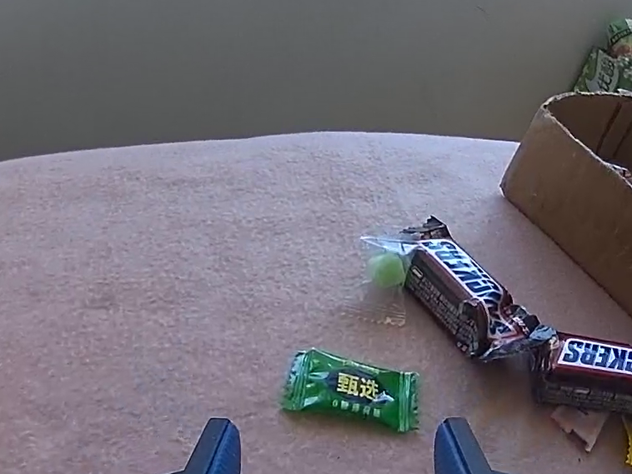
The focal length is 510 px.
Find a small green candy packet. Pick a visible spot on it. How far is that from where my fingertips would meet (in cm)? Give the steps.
Where the fingertips would meet: at (337, 430), depth ≈ 13.1 cm
Small green candy packet: at (322, 382), depth ≈ 17.3 cm
Forward = object depth - fingertip depth = 17.3 - 13.1 = 4.2 cm
Right of the fingertips ≈ -0.5 cm
Down from the fingertips ≈ -0.5 cm
Distance = √(forward² + right² + down²) = √(4.2² + (-0.5)² + (-0.5)²) = 4.3 cm
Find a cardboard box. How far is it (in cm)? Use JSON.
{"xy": [604, 221], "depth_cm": 23.2}
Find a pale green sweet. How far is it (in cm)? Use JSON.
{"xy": [387, 269], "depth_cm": 20.4}
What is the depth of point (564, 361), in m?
0.18
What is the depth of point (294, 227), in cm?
23.2
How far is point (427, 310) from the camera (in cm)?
21.3
